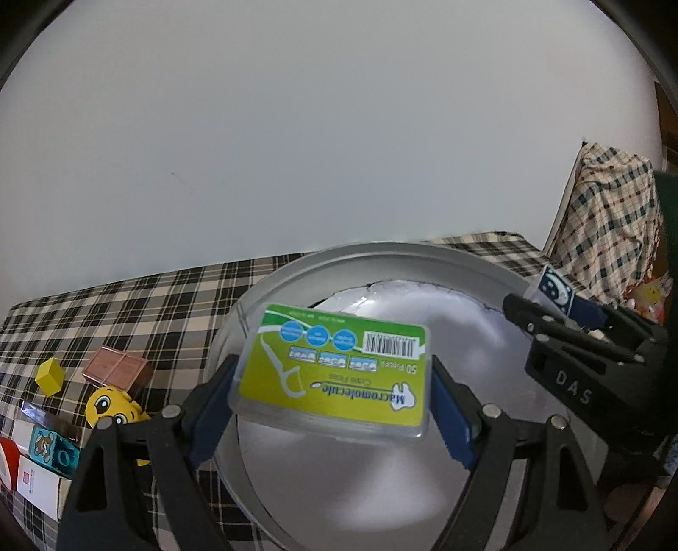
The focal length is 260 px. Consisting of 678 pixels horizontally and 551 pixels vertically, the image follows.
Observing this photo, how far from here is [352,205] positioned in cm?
34.7

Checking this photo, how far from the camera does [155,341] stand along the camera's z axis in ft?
0.707

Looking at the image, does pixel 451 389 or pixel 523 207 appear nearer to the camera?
pixel 451 389

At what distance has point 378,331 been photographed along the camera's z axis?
0.102 meters

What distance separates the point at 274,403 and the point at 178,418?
1.36 inches

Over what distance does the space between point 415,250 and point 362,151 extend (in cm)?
15.5

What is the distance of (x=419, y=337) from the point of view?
0.334ft

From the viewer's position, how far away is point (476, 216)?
1.340ft

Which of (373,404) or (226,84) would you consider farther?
(226,84)

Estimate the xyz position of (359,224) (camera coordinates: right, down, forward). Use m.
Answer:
(0.039, -0.094, 0.367)

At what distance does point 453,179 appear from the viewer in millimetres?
355

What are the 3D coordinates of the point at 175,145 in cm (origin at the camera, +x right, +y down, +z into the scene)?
(-19.3, -17.8, 24.1)

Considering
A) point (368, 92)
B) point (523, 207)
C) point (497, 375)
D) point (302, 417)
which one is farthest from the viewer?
point (523, 207)

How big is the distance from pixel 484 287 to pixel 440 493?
0.197 meters

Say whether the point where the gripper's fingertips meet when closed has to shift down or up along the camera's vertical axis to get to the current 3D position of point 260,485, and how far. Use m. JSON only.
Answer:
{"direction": "down", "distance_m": 0.084}

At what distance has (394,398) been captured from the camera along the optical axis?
86mm

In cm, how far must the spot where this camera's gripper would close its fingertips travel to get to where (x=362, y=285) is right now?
15.2

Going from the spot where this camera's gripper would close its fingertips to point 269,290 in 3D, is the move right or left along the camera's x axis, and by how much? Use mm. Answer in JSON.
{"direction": "left", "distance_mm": 47}

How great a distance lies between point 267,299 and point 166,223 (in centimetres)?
22.2

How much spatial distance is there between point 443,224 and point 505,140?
20.9cm

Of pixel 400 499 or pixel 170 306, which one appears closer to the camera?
pixel 400 499

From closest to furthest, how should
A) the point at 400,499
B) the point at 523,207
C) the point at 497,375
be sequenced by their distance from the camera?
1. the point at 400,499
2. the point at 497,375
3. the point at 523,207

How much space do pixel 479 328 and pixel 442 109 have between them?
0.304 m

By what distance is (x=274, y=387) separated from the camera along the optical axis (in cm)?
8.8

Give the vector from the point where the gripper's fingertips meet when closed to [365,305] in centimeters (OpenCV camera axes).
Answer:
(3.3, -1.9, 12.3)

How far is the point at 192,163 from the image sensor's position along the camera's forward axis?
261 millimetres

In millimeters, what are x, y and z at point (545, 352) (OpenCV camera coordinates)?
(91, 27, 81)
